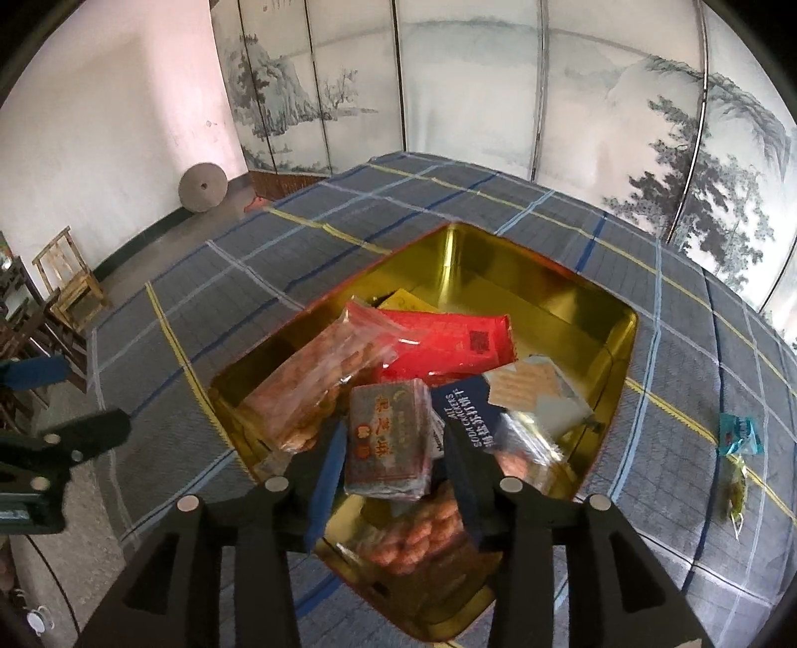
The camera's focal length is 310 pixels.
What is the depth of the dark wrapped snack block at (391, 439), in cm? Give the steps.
Physical span ≈ 3.0 cm
Edges: (347, 438), (432, 441)
Apparent span = sqrt((432 - 347)^2 + (441 - 438)^2) = 85 px
Distance = focal length * physical span / apparent span = 310 * 3.0 / 85 = 10.9 cm
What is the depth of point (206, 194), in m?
2.107
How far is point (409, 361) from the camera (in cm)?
16.9
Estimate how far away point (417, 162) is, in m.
0.521
